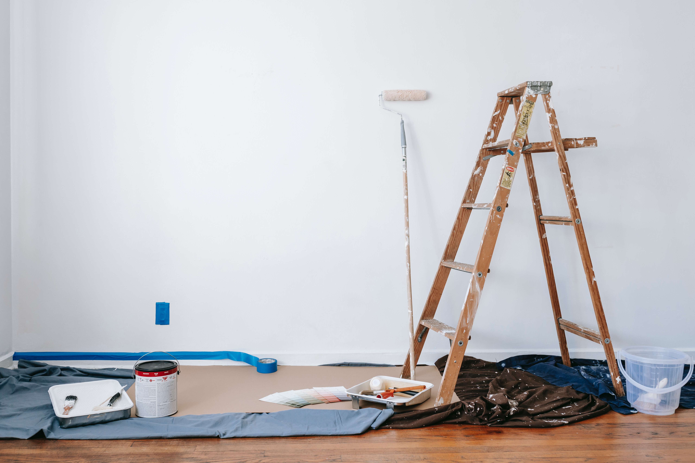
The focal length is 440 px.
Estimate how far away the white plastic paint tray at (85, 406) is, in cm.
175.8
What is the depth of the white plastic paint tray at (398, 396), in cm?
185.6
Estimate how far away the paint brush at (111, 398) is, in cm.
177.1
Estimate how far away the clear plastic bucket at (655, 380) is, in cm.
181.6
